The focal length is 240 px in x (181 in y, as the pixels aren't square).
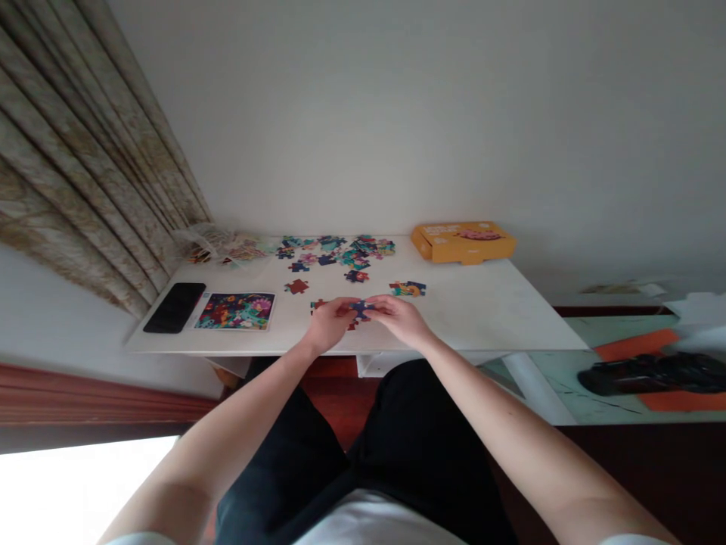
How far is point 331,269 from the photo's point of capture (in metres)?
0.617

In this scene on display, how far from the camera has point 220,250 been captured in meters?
0.562

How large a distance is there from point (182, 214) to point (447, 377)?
28.78 inches

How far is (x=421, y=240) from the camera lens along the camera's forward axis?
689mm

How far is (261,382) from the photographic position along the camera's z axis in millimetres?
292

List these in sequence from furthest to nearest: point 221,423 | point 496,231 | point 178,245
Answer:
point 496,231
point 178,245
point 221,423

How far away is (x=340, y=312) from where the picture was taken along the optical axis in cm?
43.9

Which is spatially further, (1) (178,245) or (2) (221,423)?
(1) (178,245)

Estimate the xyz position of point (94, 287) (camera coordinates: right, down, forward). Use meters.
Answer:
(-0.480, 0.036, 0.341)

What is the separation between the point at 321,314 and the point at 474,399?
0.252 meters

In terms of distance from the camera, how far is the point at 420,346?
1.271 feet

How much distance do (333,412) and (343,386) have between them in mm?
130

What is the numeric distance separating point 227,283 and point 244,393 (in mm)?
364

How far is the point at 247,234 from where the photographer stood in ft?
2.115

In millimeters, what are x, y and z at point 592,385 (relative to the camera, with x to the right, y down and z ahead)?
(581, 392, 729)

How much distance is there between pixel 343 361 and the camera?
1133mm

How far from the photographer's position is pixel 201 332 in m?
0.435

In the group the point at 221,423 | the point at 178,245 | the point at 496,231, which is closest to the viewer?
the point at 221,423

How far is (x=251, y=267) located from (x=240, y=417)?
1.443 feet

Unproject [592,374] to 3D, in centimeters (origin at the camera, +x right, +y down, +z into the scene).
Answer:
(57.2, 34.6, 71.7)

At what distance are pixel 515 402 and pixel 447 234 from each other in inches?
19.96
